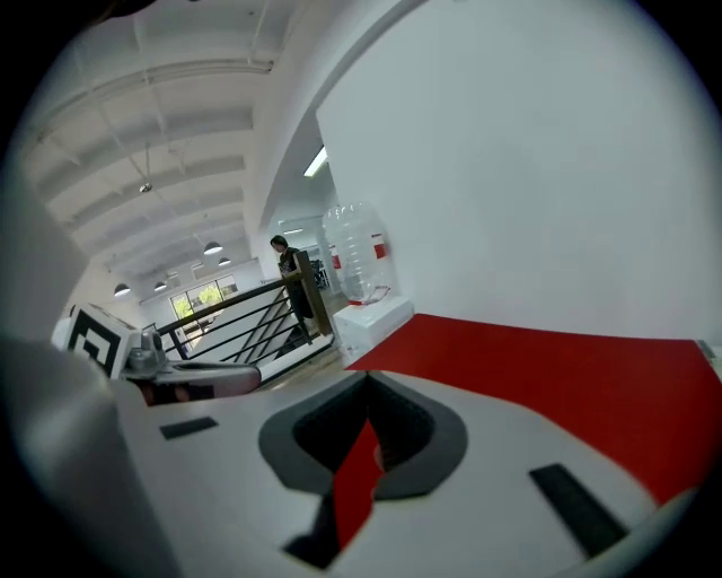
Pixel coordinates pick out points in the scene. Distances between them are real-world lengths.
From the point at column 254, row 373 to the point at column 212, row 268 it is 6.454 metres.
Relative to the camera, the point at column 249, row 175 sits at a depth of 2.673 metres.
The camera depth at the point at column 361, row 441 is 0.298 metres.
